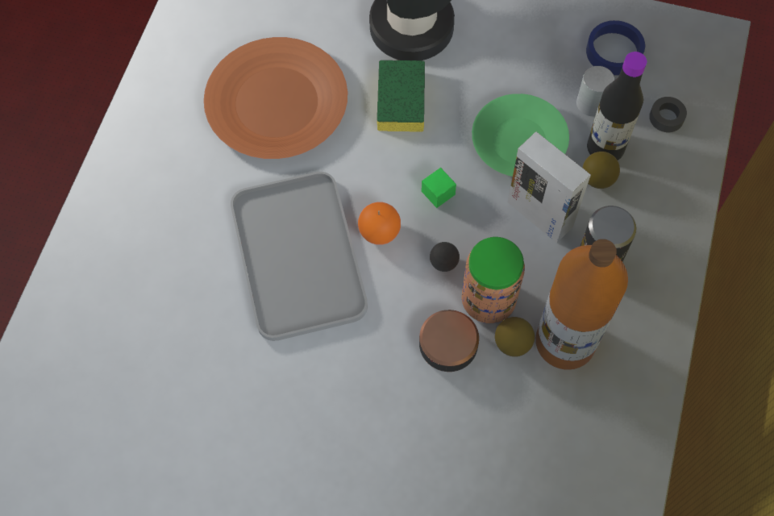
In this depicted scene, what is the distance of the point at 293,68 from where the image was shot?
1720 mm

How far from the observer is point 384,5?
1.734 meters

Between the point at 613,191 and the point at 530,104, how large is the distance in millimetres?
192

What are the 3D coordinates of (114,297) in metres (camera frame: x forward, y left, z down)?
(1.561, 0.405, 0.058)

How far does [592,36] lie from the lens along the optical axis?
5.630 ft

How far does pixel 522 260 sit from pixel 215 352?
0.463m

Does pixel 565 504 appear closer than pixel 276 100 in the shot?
Yes

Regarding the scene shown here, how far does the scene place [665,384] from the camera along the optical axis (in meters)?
1.495

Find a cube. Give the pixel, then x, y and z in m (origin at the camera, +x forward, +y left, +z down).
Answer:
(439,187), at (1.589, -0.079, -0.107)

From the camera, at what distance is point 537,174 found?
148.1 cm

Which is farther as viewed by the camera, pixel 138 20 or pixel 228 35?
pixel 138 20

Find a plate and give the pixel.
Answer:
(514, 127)

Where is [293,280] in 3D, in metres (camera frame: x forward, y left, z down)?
(1.565, 0.140, 0.034)

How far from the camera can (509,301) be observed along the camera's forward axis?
1469mm

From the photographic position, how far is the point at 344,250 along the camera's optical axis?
1585 millimetres

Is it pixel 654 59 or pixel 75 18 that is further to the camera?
pixel 75 18

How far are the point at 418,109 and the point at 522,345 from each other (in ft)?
1.383

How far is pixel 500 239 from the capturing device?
1.440 m

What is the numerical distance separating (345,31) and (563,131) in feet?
1.328
